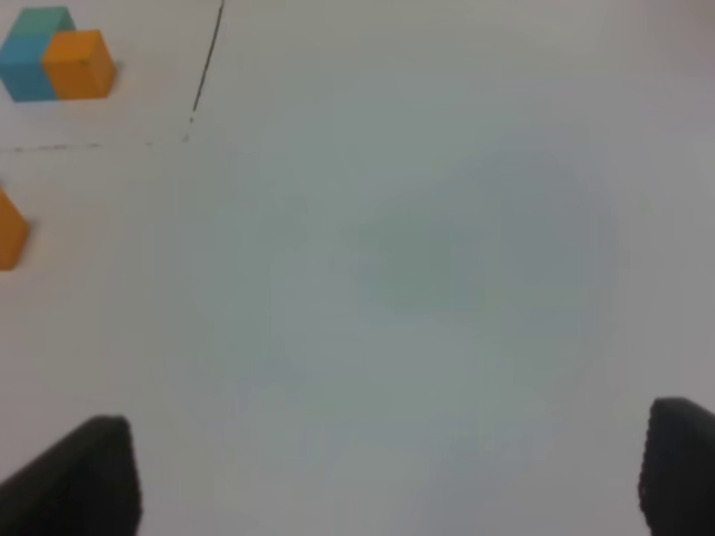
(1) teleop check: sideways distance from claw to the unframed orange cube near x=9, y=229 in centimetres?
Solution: Left by 22.2 cm.
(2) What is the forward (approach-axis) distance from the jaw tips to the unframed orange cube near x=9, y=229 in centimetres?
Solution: 33.3 cm.
